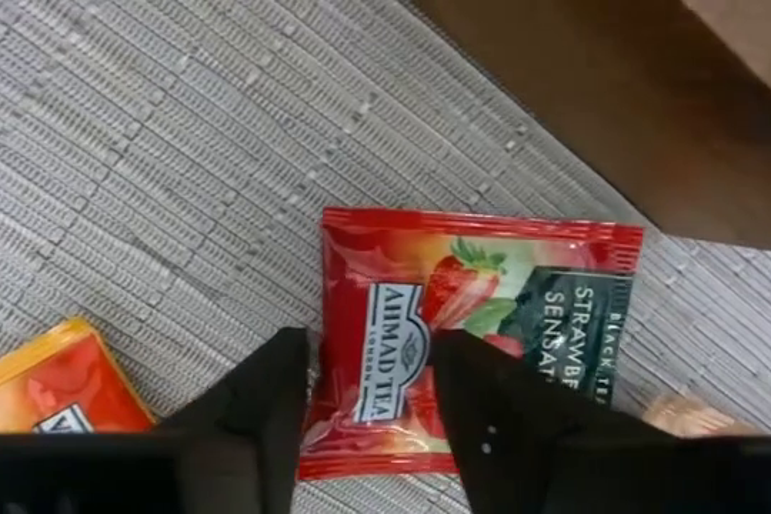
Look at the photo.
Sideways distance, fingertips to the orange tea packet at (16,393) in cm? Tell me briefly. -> 7.7 cm left, roughly.
